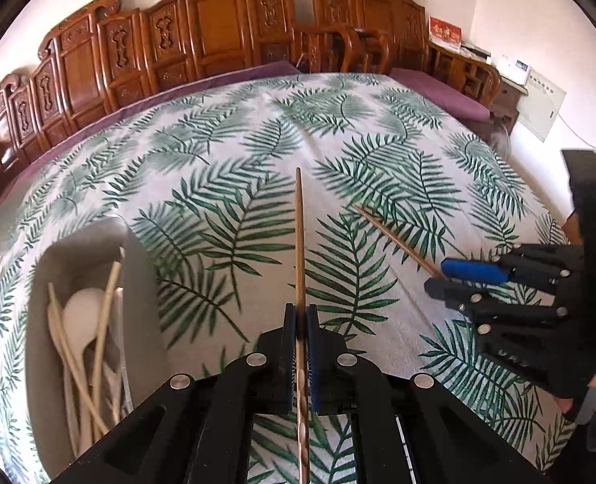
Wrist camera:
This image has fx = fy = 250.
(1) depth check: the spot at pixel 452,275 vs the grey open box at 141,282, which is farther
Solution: The spot at pixel 452,275
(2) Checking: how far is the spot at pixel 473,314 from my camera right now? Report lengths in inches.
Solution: ~4.8 in
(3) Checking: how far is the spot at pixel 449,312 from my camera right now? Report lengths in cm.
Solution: ~16.4 cm
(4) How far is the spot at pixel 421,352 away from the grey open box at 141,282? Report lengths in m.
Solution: ~0.207 m
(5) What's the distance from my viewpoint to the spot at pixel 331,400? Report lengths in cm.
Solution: ~6.0 cm
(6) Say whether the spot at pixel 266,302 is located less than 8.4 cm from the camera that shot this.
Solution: No
